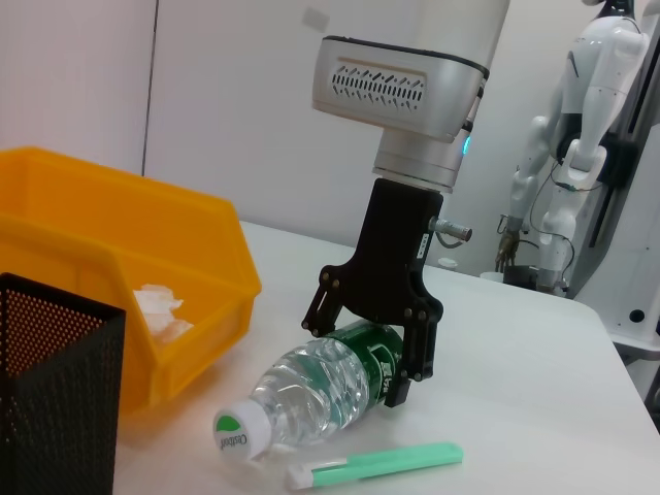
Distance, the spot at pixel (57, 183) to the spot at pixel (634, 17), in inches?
73.4 in

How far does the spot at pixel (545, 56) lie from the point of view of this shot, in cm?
238.1 cm.

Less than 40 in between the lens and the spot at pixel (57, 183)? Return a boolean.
True

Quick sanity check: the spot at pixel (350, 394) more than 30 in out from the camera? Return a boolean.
False

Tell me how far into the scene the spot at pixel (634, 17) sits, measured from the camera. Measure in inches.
Roughly 73.0 in from the viewpoint.

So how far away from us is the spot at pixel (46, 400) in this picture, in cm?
25.8 cm from the camera.

